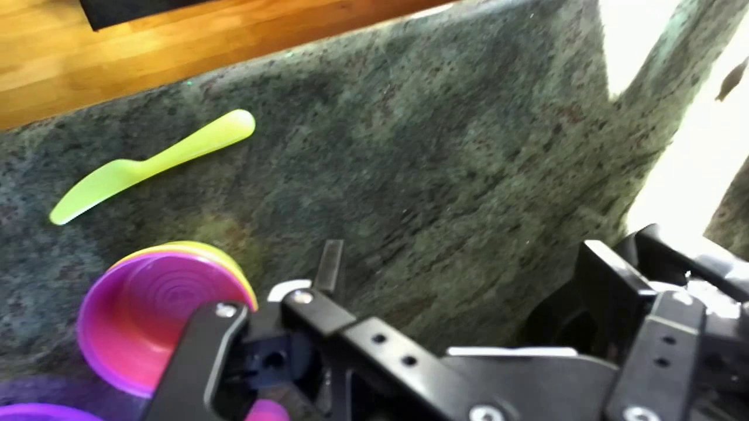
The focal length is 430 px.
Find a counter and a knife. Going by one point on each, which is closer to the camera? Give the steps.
Counter: at (456, 145), depth ~ 38.8 cm
Knife: at (145, 169), depth ~ 33.6 cm
Depths: 33.6 < 38.8
Closer to the camera: knife
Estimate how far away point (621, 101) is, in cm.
41.1
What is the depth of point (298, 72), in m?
0.344
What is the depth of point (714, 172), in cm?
45.6
